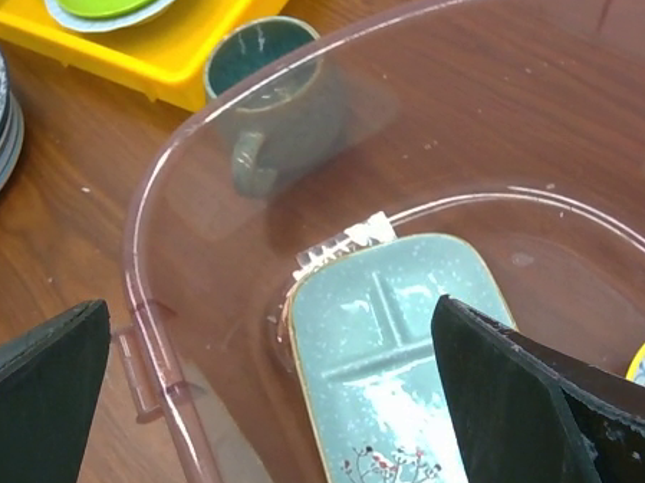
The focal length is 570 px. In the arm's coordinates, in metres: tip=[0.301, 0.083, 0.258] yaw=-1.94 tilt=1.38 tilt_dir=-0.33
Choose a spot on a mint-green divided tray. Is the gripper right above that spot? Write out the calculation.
Mint-green divided tray: at (408, 393)
Where the gripper would land: (356, 448)
Offset right in the picture ≈ 0.035 m
Offset up in the picture ≈ 0.033 m
Picture right, in the arm's axes = (cos(yaw), sin(yaw)) = (cos(-1.94), sin(-1.94)) = (-0.361, -0.933)
Picture up, in the arm's axes = (-sin(yaw), cos(yaw)) = (0.933, -0.361)
Move = offset right × picture right + offset up × picture up = 0.035 × (-0.361, -0.933) + 0.033 × (0.933, -0.361) = (0.018, -0.045) m
New position = tip + move = (0.301, 0.083) + (0.018, -0.045) = (0.319, 0.038) m
Distance to move = √(0.018² + (-0.045)²) = 0.048 m
Lined up (within 0.02 m)? 0.048 ≥ 0.02, so no
